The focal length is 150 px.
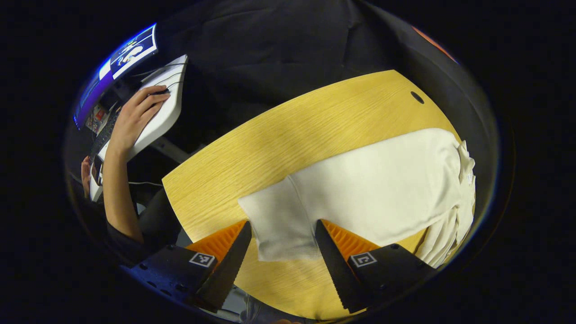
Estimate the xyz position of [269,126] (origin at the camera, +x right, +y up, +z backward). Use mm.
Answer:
(-23, 55, -175)

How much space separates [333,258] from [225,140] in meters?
0.182

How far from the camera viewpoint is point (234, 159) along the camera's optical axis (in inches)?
6.24

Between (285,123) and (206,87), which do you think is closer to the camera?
(285,123)

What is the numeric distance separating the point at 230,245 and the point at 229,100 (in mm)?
764

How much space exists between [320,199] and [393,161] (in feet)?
0.403

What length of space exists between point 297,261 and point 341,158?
0.142m

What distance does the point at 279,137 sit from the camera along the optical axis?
16.9cm

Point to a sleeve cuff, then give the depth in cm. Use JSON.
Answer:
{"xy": [281, 229], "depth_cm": 13.3}

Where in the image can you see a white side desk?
(157, 117)

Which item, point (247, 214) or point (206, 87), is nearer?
point (247, 214)

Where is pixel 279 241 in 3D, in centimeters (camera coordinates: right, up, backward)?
(-0.8, -9.0, -12.9)

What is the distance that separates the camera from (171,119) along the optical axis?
0.178 metres

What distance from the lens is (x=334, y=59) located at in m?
0.462

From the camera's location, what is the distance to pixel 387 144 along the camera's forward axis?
169mm

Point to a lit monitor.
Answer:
[121,58]

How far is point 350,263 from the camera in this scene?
0.201 feet

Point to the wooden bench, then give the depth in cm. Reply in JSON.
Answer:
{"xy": [270, 139], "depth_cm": 16.8}

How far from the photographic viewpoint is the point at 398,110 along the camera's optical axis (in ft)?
0.676

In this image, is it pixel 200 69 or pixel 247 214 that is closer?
pixel 247 214

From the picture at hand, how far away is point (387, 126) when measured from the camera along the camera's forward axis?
0.611 ft
